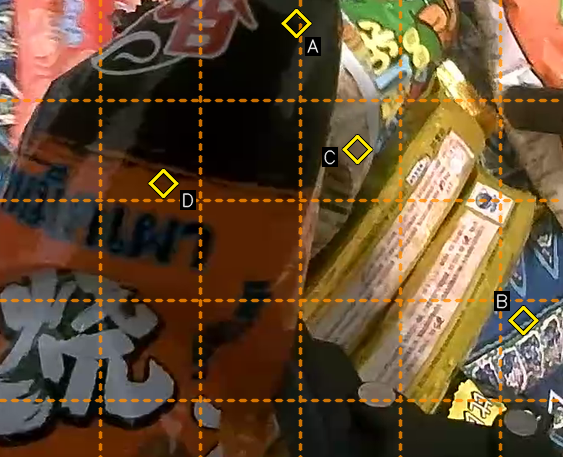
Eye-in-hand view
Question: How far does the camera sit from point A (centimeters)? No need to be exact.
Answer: 8

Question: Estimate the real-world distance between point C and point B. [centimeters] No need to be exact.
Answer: 16

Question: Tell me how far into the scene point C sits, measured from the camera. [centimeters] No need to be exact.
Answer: 14

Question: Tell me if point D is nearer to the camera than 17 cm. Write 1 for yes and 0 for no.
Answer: 1

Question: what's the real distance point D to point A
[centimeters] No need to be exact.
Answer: 3

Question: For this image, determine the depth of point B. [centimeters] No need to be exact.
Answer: 24

